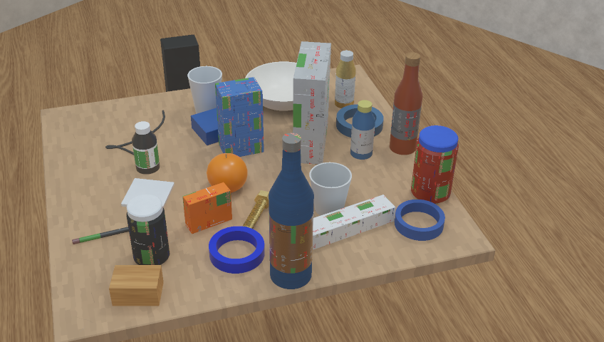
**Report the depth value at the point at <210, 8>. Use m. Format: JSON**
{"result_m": 4.33}

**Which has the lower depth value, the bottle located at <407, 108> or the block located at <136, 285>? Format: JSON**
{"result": "block"}

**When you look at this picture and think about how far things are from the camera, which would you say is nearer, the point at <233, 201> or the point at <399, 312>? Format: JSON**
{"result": "point at <233, 201>"}

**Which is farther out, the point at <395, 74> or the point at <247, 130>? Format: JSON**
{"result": "point at <395, 74>"}

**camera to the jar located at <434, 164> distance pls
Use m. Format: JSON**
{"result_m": 1.49}

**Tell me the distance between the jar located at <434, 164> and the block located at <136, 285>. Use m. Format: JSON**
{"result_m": 0.61}

